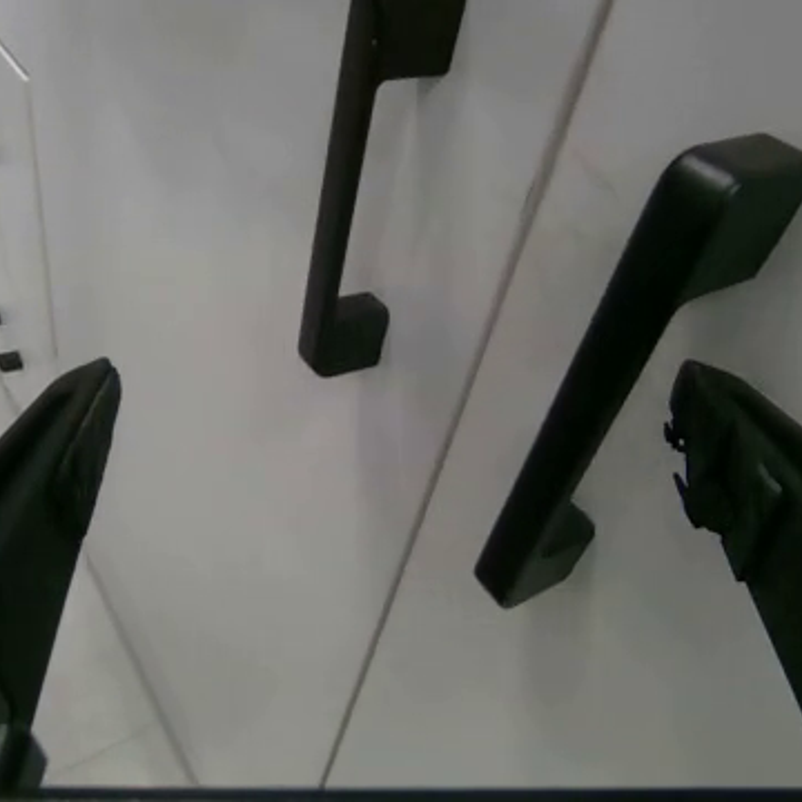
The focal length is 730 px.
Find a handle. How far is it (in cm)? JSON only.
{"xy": [734, 188], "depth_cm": 8.3}
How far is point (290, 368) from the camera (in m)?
0.231
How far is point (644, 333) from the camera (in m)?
0.097
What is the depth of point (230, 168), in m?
0.232
